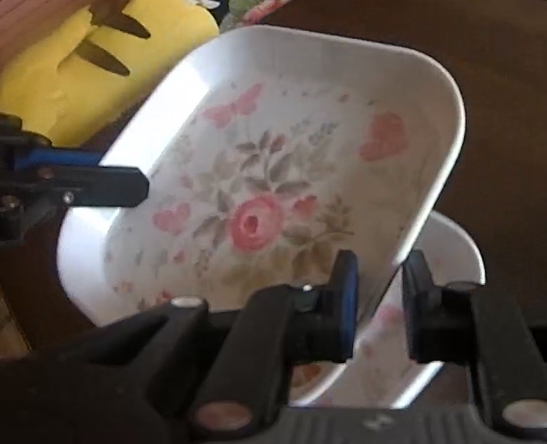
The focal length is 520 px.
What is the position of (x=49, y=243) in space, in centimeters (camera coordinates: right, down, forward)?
(-15.4, 1.8, 33.7)

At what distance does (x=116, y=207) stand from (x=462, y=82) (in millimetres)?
245

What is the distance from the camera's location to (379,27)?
39.6 cm

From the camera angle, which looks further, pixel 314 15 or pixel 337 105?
pixel 314 15

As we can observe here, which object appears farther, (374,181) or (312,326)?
(374,181)

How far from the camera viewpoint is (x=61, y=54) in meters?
0.653

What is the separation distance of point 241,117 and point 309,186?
0.044 meters

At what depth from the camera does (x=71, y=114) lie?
632 millimetres

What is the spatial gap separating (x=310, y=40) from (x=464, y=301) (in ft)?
0.413

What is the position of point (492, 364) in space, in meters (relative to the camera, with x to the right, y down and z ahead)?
(0.030, 0.021, 0.068)

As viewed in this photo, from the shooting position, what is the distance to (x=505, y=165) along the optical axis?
27.8 cm

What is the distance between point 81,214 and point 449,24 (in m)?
0.318

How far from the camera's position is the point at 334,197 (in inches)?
6.47

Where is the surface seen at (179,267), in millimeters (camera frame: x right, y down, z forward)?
(-32, 16, 178)

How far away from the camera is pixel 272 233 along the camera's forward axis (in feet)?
0.555

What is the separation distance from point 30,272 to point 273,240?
0.227m

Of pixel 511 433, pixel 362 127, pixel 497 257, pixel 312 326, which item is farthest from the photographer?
pixel 497 257

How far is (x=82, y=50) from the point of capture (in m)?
0.672

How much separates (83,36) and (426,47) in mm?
497

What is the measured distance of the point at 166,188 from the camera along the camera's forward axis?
0.645 feet

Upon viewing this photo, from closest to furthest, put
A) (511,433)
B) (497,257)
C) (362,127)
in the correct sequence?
(511,433), (362,127), (497,257)

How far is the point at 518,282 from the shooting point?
0.233 metres
